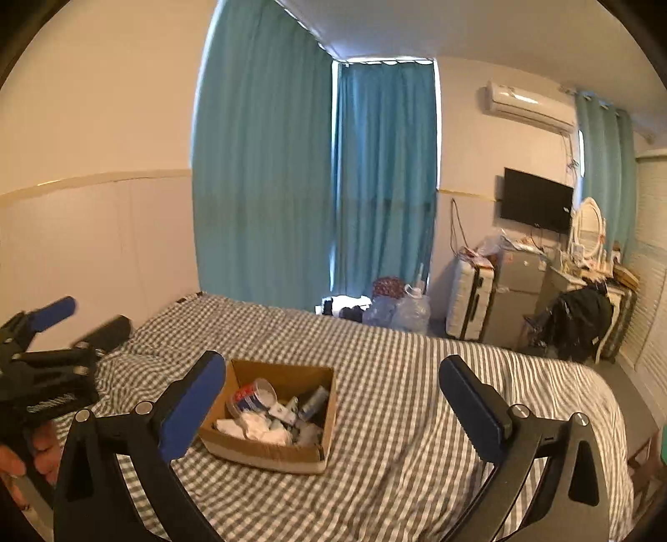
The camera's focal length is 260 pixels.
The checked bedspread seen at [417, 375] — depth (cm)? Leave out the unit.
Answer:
54.2
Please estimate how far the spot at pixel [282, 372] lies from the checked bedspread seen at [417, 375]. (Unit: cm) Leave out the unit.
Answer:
30.4
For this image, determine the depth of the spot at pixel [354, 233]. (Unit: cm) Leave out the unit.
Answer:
234.2
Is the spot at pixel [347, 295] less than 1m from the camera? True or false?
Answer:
false
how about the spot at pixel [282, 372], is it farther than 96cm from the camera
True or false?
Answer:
false
